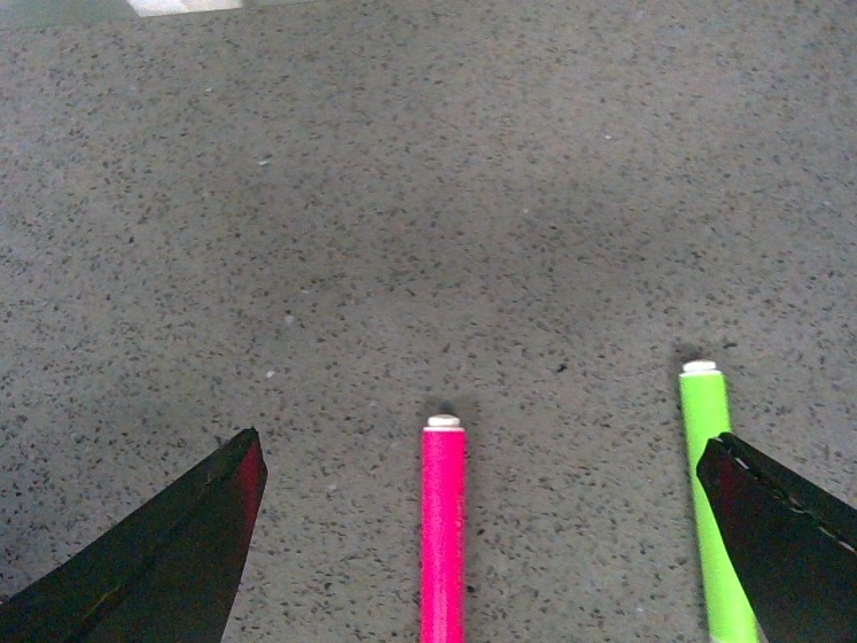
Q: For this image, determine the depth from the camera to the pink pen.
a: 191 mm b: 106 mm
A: a
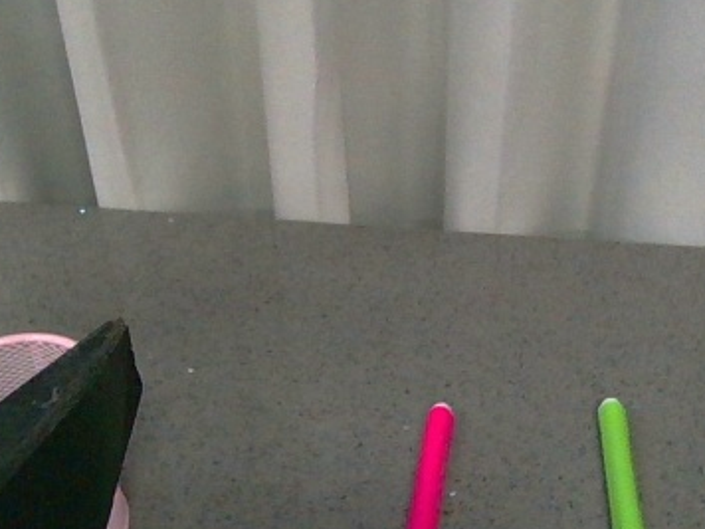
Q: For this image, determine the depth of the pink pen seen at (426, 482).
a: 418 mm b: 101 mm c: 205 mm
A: a
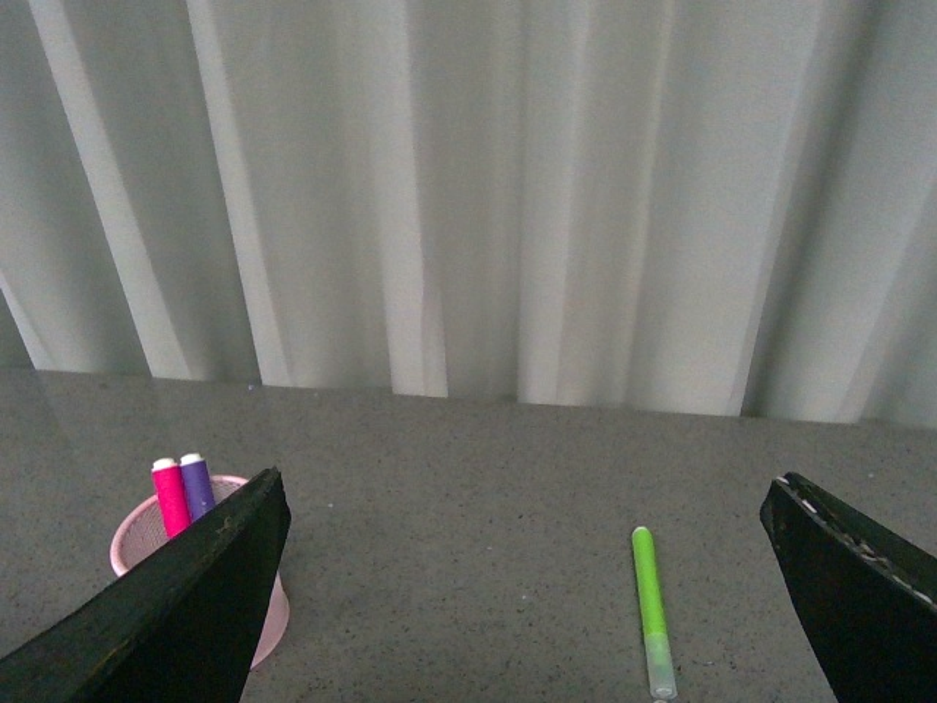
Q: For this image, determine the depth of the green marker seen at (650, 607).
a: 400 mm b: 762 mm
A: a
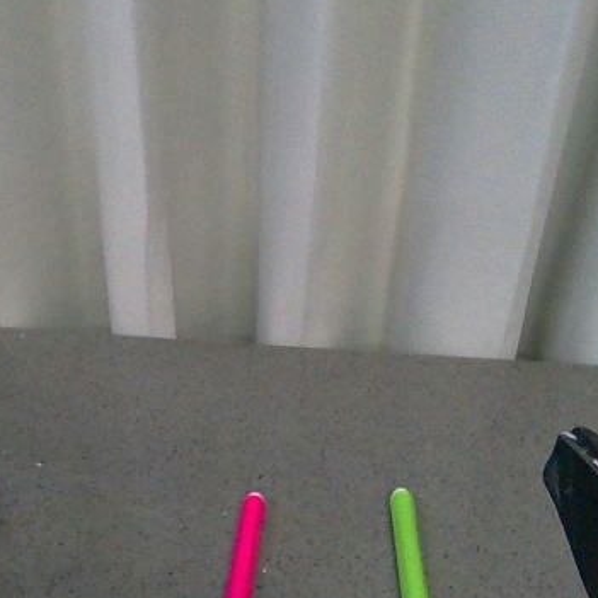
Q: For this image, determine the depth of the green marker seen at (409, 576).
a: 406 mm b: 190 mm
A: a
